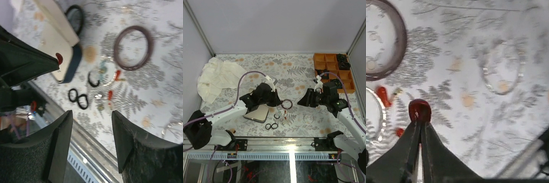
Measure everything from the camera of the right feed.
Guess how far the small red bead at column 419, row 109 is from the lens.
roughly 140 mm
Guess how far pixel column 460, row 54 is from the lens.
roughly 313 mm
Guess how far pixel column 521, row 176 is from the lens.
roughly 390 mm
